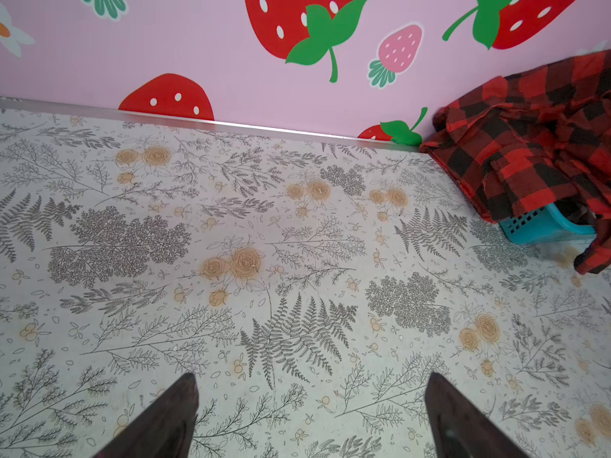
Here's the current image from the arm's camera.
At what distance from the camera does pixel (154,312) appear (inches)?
The camera is separated from pixel (154,312) by 12.1 inches.
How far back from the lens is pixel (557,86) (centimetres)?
The distance from the camera to pixel (557,86) is 43.8 centimetres.
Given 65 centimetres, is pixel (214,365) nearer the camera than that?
yes
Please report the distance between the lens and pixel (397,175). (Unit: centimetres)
Pixel (397,175) is at a depth of 48.7 centimetres.
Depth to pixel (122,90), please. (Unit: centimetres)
The depth of pixel (122,90) is 42.3 centimetres.
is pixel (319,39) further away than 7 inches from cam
yes
